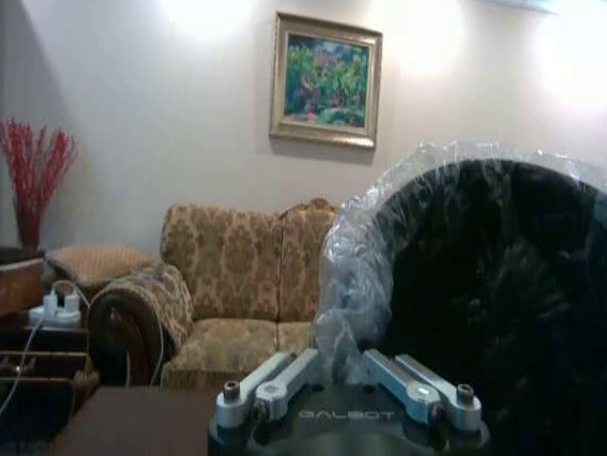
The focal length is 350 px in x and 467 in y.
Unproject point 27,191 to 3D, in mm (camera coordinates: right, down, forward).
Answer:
(-1685, -169, 2176)

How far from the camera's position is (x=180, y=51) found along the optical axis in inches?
96.44

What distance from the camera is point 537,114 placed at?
9.124 feet

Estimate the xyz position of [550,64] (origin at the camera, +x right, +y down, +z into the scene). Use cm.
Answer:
(205.9, -101.9, 278.2)

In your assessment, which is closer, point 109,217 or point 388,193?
point 388,193

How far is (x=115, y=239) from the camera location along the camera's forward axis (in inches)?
95.55

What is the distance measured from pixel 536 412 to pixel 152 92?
2627 millimetres

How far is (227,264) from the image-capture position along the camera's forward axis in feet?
7.187

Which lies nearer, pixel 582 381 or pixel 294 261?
pixel 582 381

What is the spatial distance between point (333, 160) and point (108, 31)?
167.3 centimetres

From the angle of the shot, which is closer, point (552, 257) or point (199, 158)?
point (552, 257)

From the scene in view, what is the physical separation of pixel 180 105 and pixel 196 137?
0.196 metres

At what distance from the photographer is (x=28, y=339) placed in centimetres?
160.9

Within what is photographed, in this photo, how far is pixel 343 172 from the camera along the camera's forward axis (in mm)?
2615

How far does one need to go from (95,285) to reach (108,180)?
2.586ft

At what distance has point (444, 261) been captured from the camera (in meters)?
0.260

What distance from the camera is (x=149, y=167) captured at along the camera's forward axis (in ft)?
8.028
